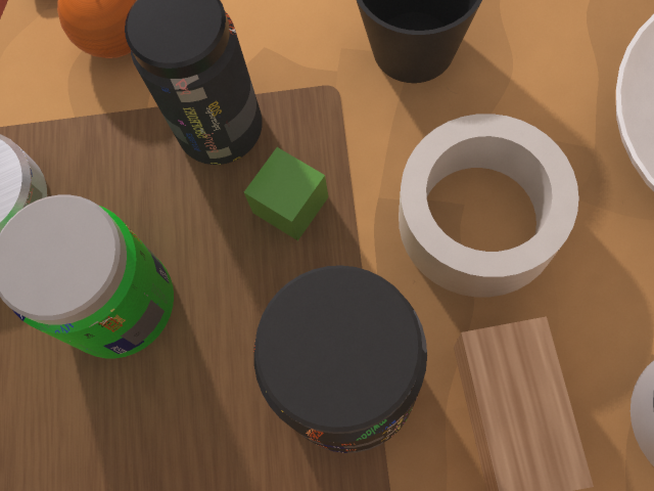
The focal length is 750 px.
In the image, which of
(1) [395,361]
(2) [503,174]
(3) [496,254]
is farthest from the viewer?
(2) [503,174]

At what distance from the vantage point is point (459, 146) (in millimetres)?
475

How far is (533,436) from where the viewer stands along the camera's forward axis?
41.2cm

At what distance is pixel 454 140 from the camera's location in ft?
1.537

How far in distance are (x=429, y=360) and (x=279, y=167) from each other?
156mm

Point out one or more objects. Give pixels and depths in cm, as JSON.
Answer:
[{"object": "block", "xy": [520, 409], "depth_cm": 41.6}, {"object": "jar", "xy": [340, 357], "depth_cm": 35.0}]

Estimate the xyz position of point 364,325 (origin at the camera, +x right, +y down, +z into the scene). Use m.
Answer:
(0.018, 0.038, 0.354)

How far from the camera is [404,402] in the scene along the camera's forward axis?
358 mm

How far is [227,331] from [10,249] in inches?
5.78

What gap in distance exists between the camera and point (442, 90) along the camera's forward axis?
534 mm

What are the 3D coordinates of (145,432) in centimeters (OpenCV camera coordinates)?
(-11.4, 11.8, 47.1)

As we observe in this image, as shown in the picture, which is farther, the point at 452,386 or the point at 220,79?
the point at 452,386

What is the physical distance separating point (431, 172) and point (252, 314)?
0.485ft

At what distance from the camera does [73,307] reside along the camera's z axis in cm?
38.8

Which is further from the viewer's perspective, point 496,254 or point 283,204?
point 283,204

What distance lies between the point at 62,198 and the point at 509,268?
0.842 ft

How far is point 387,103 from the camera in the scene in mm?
533

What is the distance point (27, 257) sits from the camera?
1.307 feet
